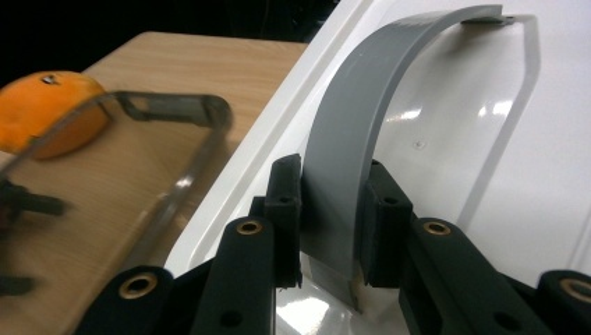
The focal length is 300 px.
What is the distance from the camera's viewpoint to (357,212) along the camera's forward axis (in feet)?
0.281

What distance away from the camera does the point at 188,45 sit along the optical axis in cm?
62.4

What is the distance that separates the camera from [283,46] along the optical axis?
0.544 m

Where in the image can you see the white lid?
[474, 182]

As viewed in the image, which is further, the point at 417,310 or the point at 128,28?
the point at 128,28

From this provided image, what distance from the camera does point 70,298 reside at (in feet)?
0.944

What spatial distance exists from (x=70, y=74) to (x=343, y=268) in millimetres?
503

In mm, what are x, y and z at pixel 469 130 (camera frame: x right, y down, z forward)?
(85, -18, 148)

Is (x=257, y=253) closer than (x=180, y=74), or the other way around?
(x=257, y=253)

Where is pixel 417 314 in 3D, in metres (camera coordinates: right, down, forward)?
(0.028, 0.033, 0.068)

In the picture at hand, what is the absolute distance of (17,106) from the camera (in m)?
0.398

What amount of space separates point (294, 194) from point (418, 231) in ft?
0.104

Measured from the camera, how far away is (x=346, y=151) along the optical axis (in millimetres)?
88

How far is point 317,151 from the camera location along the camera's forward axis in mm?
96

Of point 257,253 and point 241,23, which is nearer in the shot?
point 257,253

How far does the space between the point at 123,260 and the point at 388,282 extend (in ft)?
1.014

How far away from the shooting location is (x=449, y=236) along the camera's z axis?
0.224 ft

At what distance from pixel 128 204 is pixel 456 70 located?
0.342 metres
